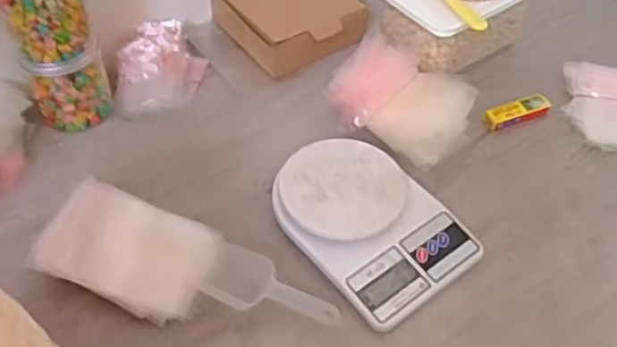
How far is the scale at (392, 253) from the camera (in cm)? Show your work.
Edge pixels: (300, 148), (434, 295)
Physical size ≈ 21.4 cm
Apparent size = √((434 - 300)² + (295 - 148)²) = 199 px
Focal length ≈ 650 px
Distance = focal length · physical size / apparent size = 650 · 21.4 / 199 = 69.9 cm
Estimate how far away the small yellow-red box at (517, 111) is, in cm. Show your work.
Edge pixels: (485, 121), (549, 101)
Physical size ≈ 8.6 cm
Apparent size = √((549 - 485)² + (121 - 101)²) = 67 px
Distance = focal length · physical size / apparent size = 650 · 8.6 / 67 = 83.4 cm
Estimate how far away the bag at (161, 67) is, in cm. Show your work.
Edge pixels: (159, 20), (159, 110)
Physical size ≈ 11.8 cm
Apparent size = 110 - 20 = 90 px
Distance = focal length · physical size / apparent size = 650 · 11.8 / 90 = 85.2 cm
